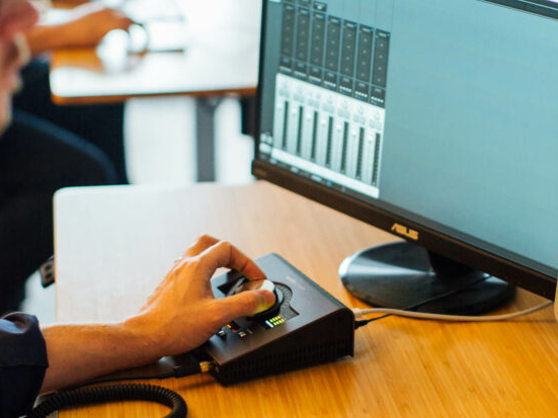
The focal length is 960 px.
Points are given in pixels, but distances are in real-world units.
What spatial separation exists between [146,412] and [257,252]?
373mm

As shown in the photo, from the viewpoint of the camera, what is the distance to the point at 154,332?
106 centimetres

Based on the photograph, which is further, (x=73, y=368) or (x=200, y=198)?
(x=200, y=198)

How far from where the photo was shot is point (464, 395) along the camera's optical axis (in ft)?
3.39

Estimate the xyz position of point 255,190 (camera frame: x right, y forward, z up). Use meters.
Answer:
(-0.04, 1.50, 0.03)

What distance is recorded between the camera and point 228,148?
3.60 meters

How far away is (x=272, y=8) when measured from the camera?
1.26 metres

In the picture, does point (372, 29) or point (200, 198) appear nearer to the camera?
point (372, 29)

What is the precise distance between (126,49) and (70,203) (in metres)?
0.75

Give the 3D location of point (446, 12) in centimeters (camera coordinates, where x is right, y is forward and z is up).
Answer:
(19, 109, 22)

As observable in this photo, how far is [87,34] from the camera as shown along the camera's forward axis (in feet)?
6.89

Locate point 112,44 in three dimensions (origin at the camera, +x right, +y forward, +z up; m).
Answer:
(-0.37, 2.16, 0.37)

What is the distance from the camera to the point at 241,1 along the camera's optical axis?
241 centimetres

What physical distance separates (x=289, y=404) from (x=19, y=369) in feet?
0.95

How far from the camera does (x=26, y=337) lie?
1042mm

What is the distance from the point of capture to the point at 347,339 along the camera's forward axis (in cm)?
108

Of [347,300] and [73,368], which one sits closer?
[73,368]

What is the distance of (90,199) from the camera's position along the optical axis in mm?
1456

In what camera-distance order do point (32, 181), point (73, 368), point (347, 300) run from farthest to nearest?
1. point (32, 181)
2. point (347, 300)
3. point (73, 368)

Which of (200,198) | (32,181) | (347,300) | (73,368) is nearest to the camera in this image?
(73,368)

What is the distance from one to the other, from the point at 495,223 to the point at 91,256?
54 cm

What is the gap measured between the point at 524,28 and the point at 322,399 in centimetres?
45

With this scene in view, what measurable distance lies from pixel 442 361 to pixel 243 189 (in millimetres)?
516
